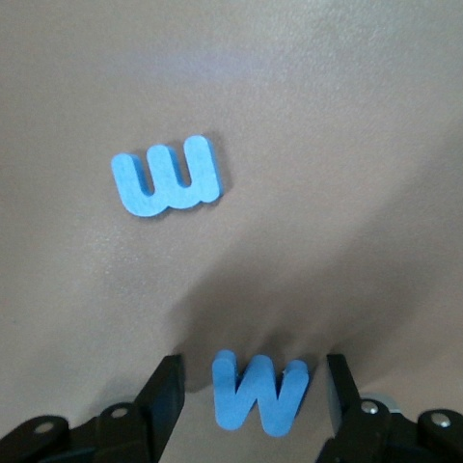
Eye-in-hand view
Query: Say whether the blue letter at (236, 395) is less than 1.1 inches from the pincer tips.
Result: yes
